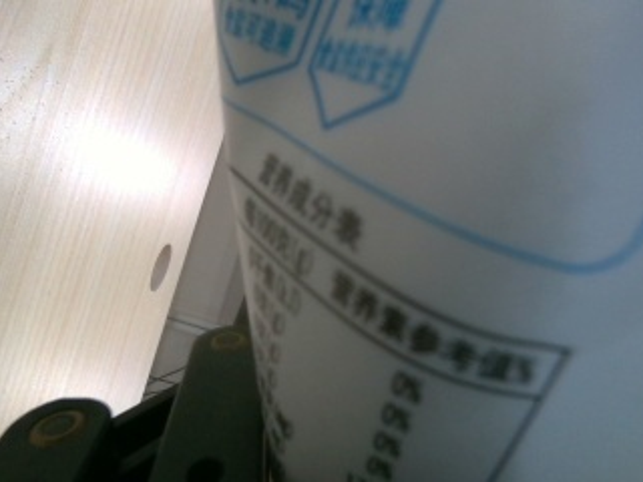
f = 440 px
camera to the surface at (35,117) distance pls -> 184 mm
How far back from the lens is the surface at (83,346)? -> 297 mm
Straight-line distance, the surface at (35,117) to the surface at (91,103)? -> 45 mm
